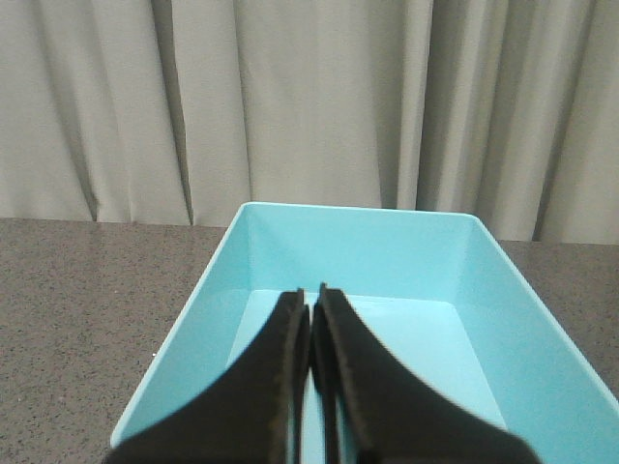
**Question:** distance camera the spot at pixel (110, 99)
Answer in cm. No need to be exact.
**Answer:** Estimated at 62 cm.

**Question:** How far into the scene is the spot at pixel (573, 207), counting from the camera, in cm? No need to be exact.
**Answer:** Its depth is about 68 cm.

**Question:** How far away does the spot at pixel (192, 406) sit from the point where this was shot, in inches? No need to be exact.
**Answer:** Somewhere near 3 in.

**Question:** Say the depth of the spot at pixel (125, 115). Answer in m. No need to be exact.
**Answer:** Roughly 0.61 m.

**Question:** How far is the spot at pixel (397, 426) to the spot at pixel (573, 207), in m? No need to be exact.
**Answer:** Around 0.71 m, point to point.

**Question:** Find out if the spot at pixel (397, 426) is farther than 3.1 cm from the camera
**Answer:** Yes

